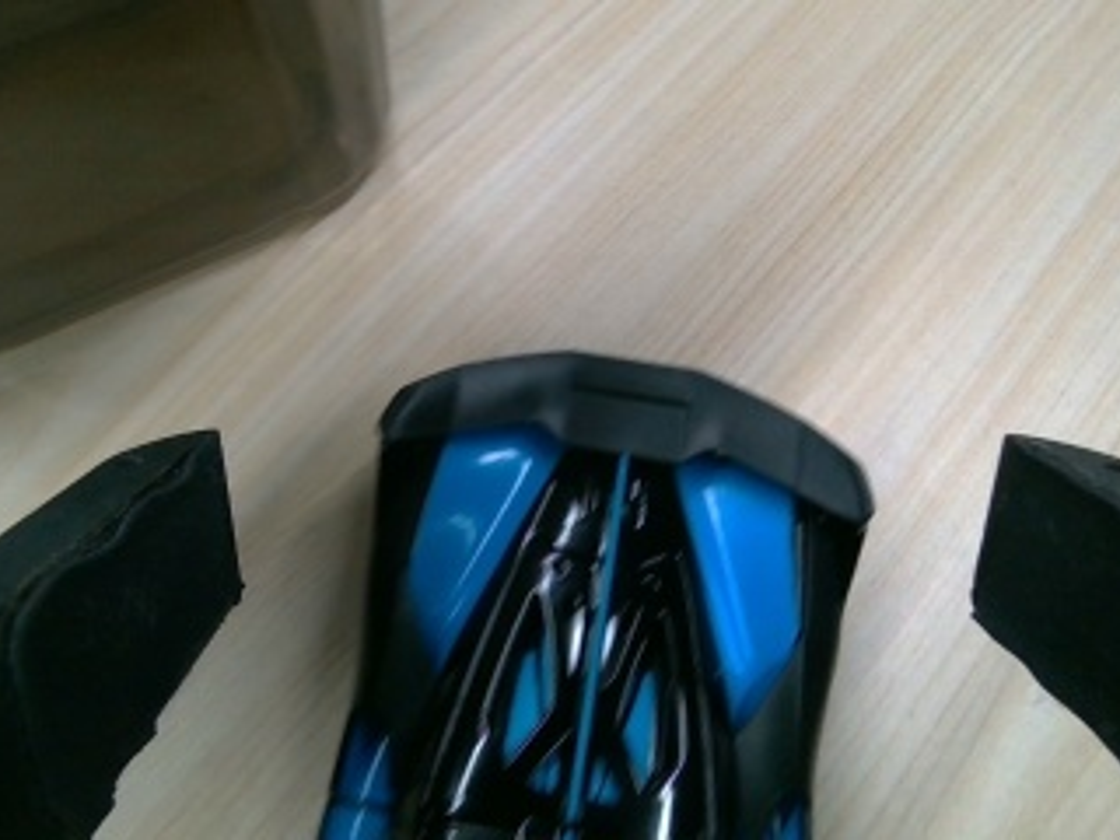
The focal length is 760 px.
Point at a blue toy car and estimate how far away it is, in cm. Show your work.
Location: (621, 516)
Edges: (372, 584), (833, 652)
Size in the image = √((833 − 372)² + (652 − 584)²) = 466 px
True size ≈ 6.4 cm
Depth = focal length × true size ÷ size in the image = 760 × 6.4 ÷ 466 = 10.4 cm
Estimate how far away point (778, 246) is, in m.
0.157
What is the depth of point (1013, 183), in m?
0.163
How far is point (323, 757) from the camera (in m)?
0.122
